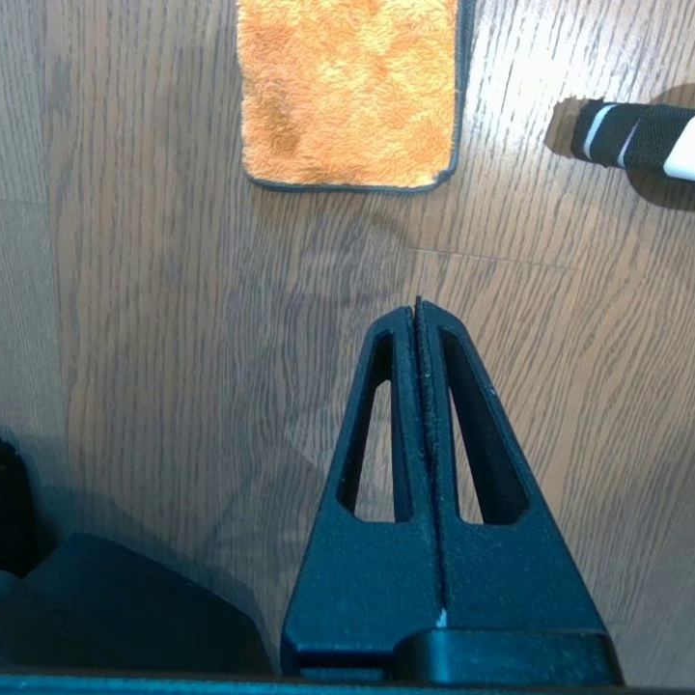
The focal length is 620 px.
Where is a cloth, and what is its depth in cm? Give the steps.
Pixel: (347, 91)
Edges: (242, 96), (462, 96)
Apparent span = 462 - 242 = 220 px
Real span: about 13.4 cm
Depth = focal length * real span / apparent span = 620 * 13.4 / 220 = 37.8 cm
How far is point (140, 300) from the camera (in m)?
0.446
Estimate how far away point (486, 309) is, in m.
0.430
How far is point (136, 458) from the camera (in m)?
0.497
